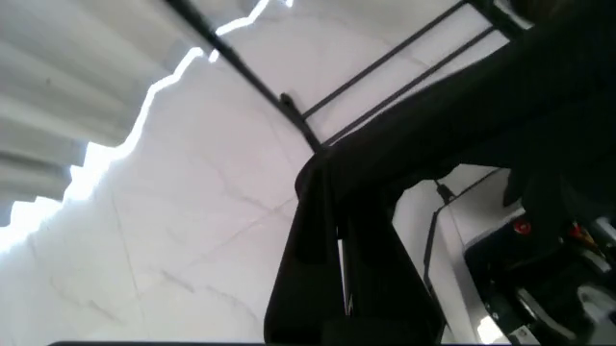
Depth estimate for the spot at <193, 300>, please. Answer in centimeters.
112.3
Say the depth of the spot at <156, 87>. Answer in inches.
52.1
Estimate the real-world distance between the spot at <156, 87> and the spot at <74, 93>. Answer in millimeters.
300
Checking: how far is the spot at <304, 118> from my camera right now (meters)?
1.155
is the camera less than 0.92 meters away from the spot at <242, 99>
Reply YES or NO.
NO
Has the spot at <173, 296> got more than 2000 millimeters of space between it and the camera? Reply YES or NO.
NO
